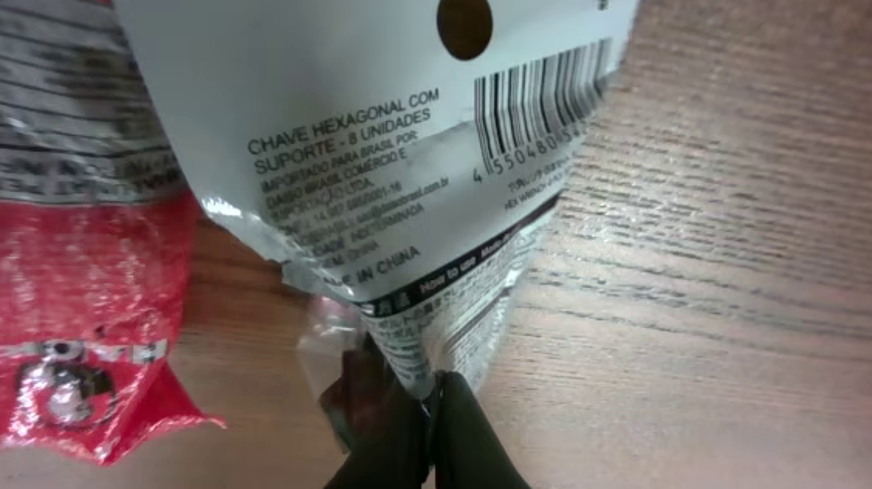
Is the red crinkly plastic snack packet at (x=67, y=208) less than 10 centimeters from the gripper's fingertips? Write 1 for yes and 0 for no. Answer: 1
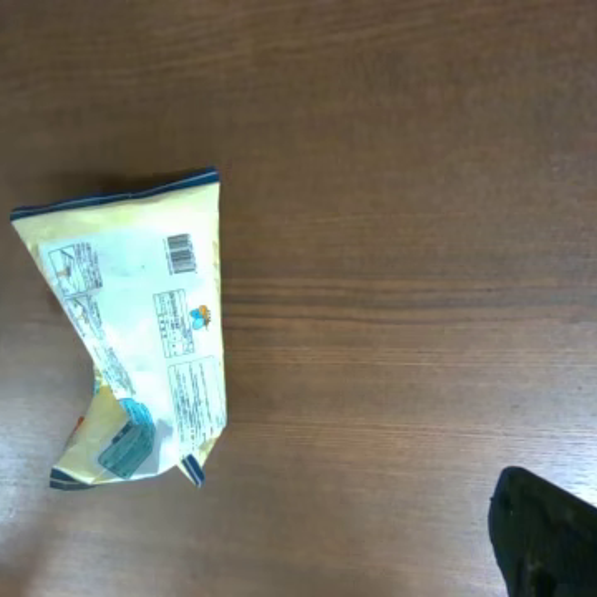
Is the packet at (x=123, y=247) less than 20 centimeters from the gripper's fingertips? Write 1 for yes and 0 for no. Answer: 0
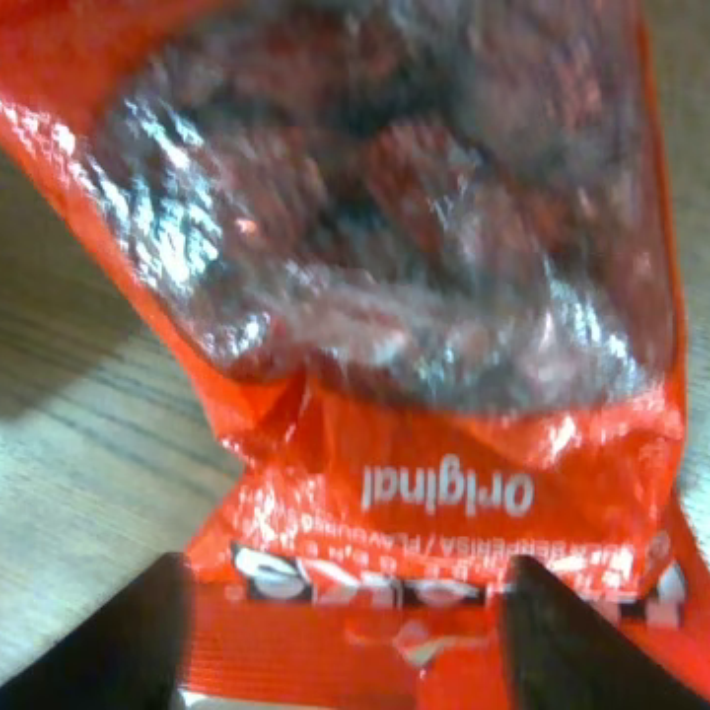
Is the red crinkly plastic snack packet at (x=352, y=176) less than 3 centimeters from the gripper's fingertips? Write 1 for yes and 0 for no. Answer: 0
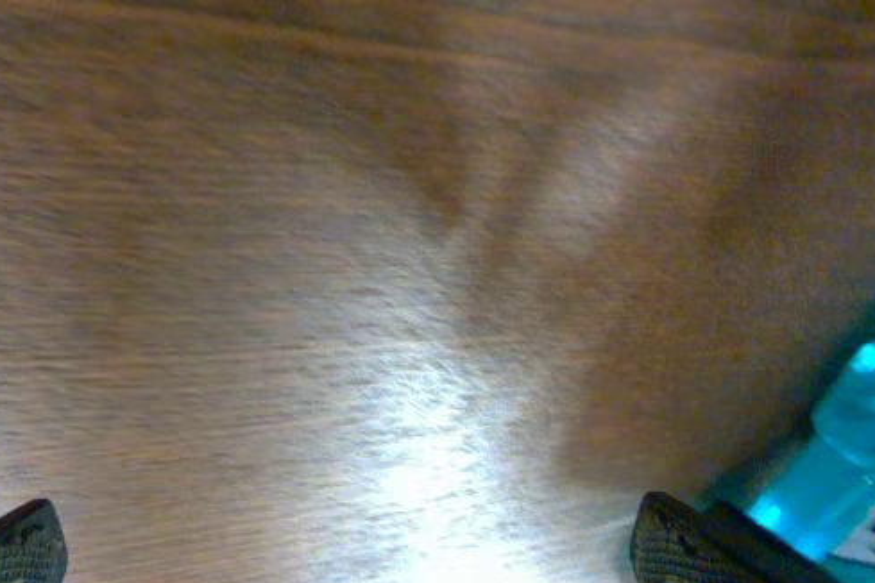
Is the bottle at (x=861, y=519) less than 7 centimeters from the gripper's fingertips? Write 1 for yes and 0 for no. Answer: 0
